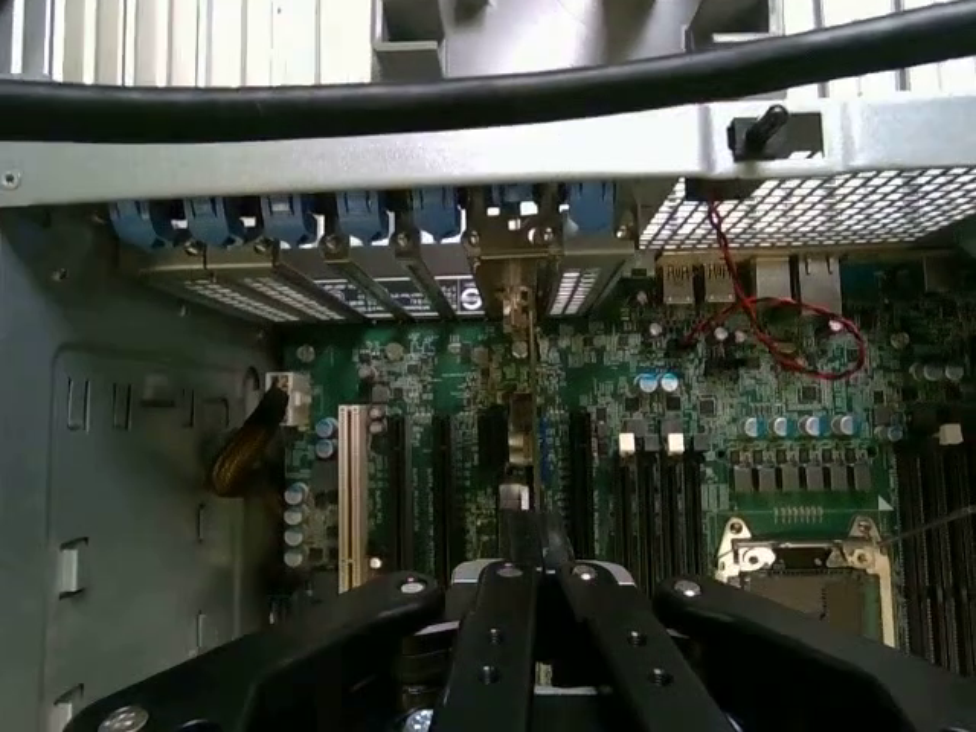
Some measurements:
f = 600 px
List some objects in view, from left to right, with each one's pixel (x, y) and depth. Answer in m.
- blue plastic clip: [144, 224], 0.157 m
- blue plastic clip: [214, 221], 0.157 m
- brown cable bundle: [227, 476], 0.209 m
- blue plastic clip: [290, 220], 0.157 m
- beige expansion slot: [353, 438], 0.264 m
- blue plastic clip: [360, 215], 0.156 m
- black memory slot: [401, 522], 0.268 m
- black memory slot: [443, 488], 0.269 m
- black memory slot: [580, 511], 0.266 m
- blue plastic clip: [592, 205], 0.153 m
- black memory slot: [622, 475], 0.266 m
- black memory slot: [647, 468], 0.264 m
- green motherboard: [648, 446], 0.252 m
- black memory slot: [651, 471], 0.264 m
- black memory slot: [671, 482], 0.264 m
- black memory slot: [693, 502], 0.263 m
- black memory slot: [920, 615], 0.258 m
- black memory slot: [934, 497], 0.260 m

